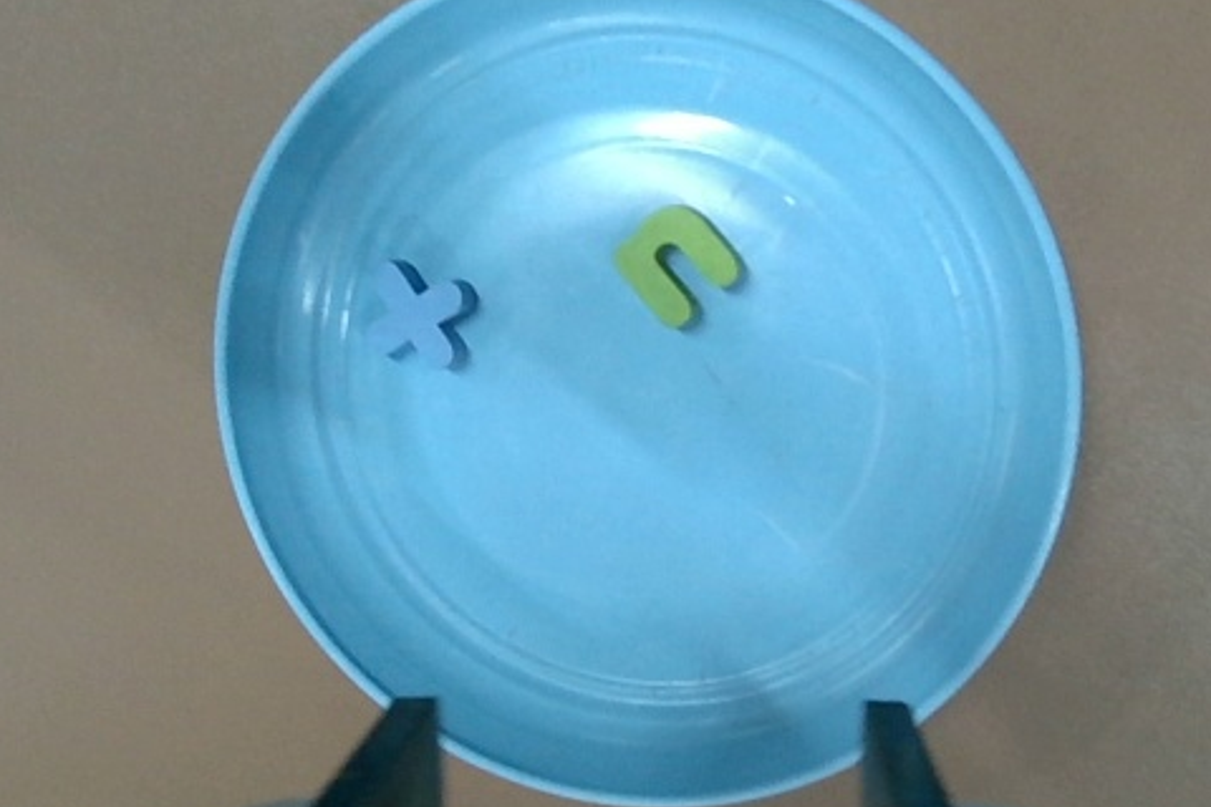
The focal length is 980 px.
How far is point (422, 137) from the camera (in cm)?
23.0
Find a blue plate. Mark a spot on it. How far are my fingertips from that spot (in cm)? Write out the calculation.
Where the fingertips would meet: at (648, 776), depth ~ 16.4 cm
Blue plate: at (654, 545), depth ~ 25.0 cm
Ahead = object depth - fingertip depth = 25.0 - 16.4 = 8.6 cm
Right of the fingertips ~ -0.4 cm
Down from the fingertips ~ -2.7 cm
Straight-line distance = sqrt(ahead**2 + right**2 + down**2) = sqrt(8.6**2 + (-0.4)**2 + (-2.7)**2) = 9.0 cm
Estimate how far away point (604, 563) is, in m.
0.252
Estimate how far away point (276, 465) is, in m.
0.244
